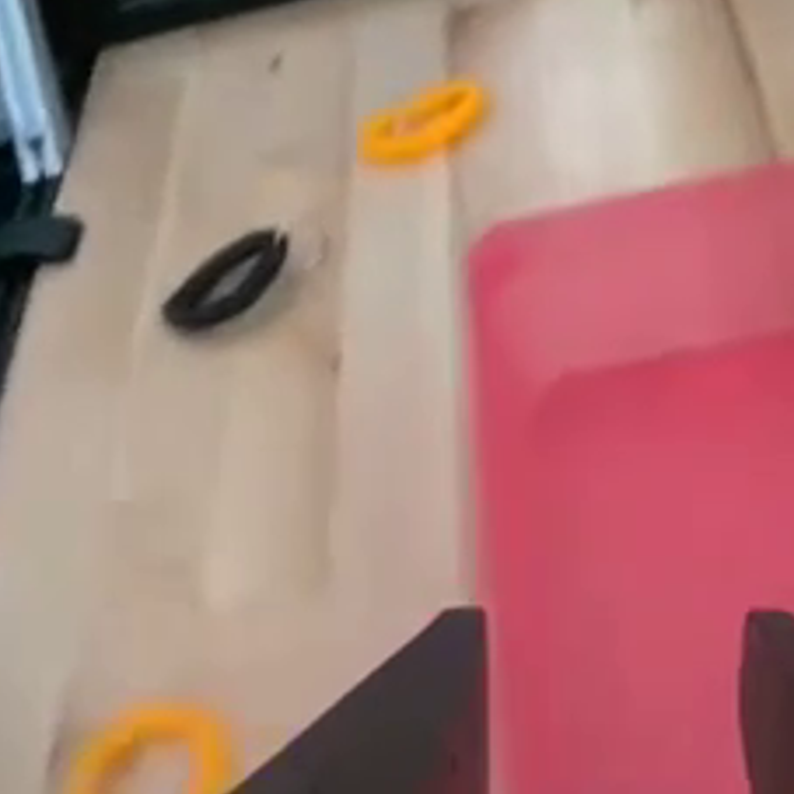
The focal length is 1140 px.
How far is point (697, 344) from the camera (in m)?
0.398
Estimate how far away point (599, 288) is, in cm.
37.6
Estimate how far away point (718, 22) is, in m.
0.513
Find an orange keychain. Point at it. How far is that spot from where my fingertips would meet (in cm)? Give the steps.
Where the fingertips would meet: pixel (624, 659), depth ≈ 10.9 cm
Orange keychain: pixel (410, 131), depth ≈ 50.7 cm
Ahead = object depth - fingertip depth = 50.7 - 10.9 = 39.8 cm
Right of the fingertips ≈ -5.7 cm
Down from the fingertips ≈ -16.8 cm
Distance = sqrt(ahead^2 + right^2 + down^2) = sqrt(39.8^2 + (-5.7)^2 + (-16.8)^2) = 43.6 cm
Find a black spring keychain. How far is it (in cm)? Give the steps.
Position in the image: (232, 281)
Edges: (177, 327), (284, 238)
Size in the image = sqrt((284 - 177)^2 + (327 - 238)^2) = 139 px
True size ≈ 5.7 cm
Depth = focal length * true size / size in the image = 1140 * 5.7 / 139 = 46.7 cm
